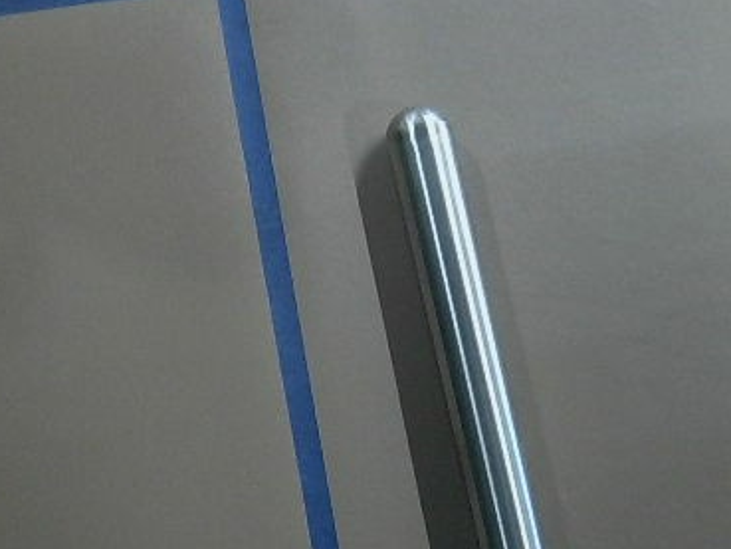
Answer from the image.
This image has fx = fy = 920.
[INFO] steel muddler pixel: (468,397)
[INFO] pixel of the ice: Ice not visible
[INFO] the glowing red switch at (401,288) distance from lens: Glowing red switch not found
